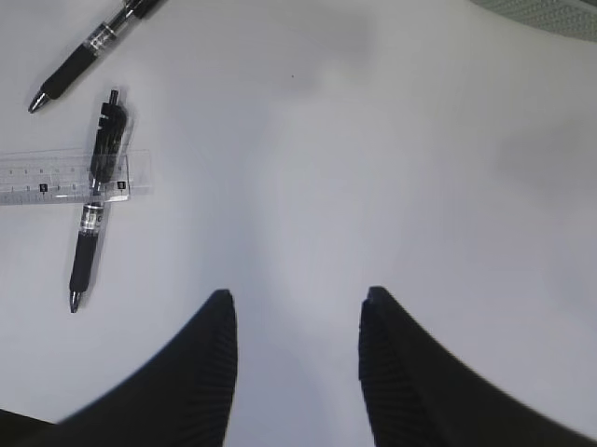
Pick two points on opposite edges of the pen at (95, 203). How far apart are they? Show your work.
Actual size ≈ 14.7 cm
Edges: (74, 312), (118, 93)
Size in pixels = √((118 − 74)² + (312 − 93)²) = 223 px
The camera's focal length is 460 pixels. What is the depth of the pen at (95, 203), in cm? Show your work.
Depth = focal length × actual size ÷ size in pixels = 460 × 14.7 ÷ 223 = 30.3 cm
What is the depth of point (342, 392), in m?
0.326
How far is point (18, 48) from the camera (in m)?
0.292
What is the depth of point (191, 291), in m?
0.313
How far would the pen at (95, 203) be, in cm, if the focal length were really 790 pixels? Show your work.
Depth = focal length × actual size ÷ size in pixels = 790 × 14.7 ÷ 223 = 52.1 cm
